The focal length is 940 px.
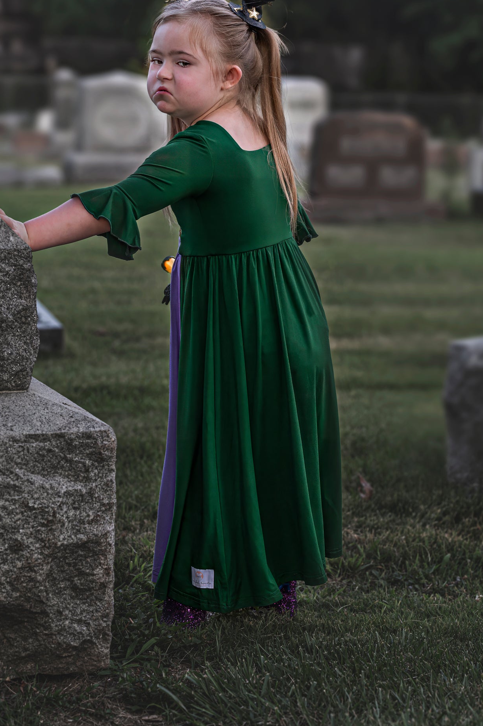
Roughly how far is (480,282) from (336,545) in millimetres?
6250

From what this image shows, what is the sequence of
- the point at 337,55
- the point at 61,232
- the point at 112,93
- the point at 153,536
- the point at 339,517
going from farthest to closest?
the point at 337,55
the point at 112,93
the point at 153,536
the point at 339,517
the point at 61,232

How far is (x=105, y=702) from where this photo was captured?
6.28ft

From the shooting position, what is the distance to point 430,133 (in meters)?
23.9

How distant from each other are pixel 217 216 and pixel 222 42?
37 cm

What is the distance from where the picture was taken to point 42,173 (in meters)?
13.2

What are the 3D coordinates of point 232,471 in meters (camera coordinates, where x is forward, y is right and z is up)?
(2.06, -0.02, -0.24)

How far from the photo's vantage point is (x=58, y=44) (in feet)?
96.6

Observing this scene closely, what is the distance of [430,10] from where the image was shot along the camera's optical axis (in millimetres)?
26742

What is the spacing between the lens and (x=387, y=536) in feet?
9.58

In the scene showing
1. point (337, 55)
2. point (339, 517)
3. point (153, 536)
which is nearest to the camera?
point (339, 517)

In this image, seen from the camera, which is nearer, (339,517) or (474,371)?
(339,517)

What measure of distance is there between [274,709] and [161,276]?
5.37 metres

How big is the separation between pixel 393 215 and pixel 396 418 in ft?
27.1

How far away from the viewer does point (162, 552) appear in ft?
7.09

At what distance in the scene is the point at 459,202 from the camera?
47.2 feet

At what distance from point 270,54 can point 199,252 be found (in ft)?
1.57

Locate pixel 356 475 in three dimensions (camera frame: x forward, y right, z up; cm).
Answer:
(340, 42, -41)

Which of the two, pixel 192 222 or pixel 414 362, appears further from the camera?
pixel 414 362

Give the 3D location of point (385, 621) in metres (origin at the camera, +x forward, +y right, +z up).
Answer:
(2.30, 0.35, -0.63)

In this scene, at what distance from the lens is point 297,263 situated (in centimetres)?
212

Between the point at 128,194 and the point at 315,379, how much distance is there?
615mm
